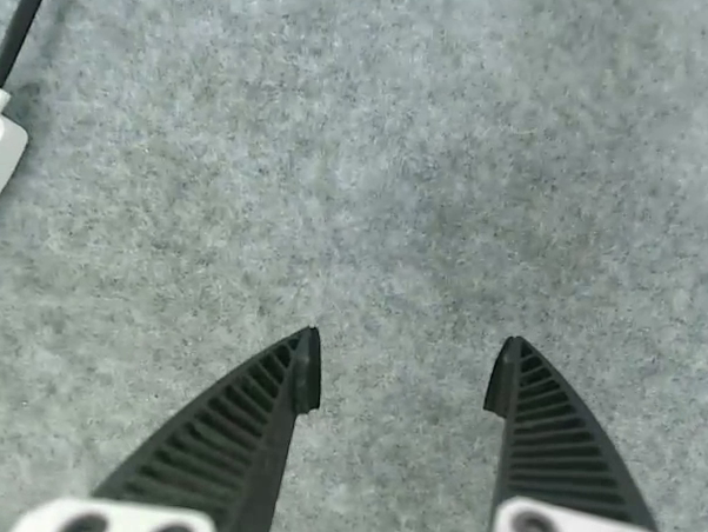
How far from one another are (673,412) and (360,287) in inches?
5.34

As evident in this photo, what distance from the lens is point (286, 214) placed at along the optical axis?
7.52 inches

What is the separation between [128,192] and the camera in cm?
18.5

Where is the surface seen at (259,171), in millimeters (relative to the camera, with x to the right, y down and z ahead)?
(-34, -34, 189)

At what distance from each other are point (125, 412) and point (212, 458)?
0.118 metres

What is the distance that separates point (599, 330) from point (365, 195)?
105 millimetres

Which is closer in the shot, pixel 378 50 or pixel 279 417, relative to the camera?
pixel 279 417

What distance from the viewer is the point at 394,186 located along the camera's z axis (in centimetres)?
19.4

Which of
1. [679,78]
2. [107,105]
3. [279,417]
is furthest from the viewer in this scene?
[679,78]

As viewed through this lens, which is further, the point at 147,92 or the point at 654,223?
the point at 654,223

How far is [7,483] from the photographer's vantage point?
185 millimetres

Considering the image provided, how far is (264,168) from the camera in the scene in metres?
0.189

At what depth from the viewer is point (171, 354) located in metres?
0.189

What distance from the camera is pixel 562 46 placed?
0.198m

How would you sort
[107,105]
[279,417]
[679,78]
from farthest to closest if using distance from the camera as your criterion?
[679,78]
[107,105]
[279,417]

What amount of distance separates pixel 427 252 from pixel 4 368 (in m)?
0.153

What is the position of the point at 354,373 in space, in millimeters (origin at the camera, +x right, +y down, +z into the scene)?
(0, 40, 197)

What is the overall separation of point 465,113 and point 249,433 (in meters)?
0.145

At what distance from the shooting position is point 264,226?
19.0 cm

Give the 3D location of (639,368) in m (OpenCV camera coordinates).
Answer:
(0.112, 0.040, 0.209)

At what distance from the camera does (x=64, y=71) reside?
181mm

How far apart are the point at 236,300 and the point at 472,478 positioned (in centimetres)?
11.2
